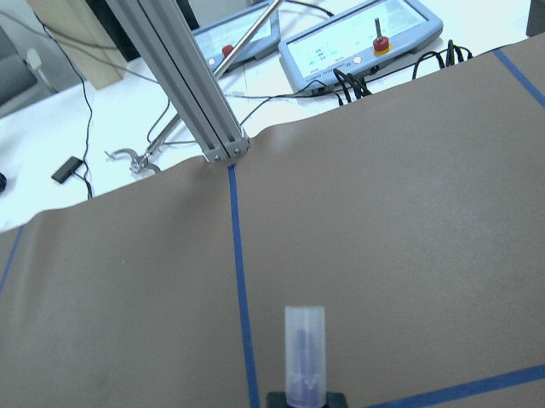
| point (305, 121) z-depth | 64.7cm. |
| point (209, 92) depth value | 51.7cm. |
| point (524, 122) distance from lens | 48.6cm. |
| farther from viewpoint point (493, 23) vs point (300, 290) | Point (493, 23). |
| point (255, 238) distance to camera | 53.8cm. |
